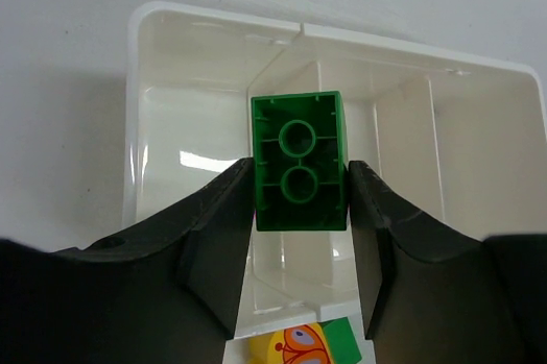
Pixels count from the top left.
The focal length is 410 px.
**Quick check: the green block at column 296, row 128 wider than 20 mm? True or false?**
true

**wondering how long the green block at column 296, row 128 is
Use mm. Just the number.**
47

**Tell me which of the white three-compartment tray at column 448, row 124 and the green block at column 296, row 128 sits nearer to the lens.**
green block

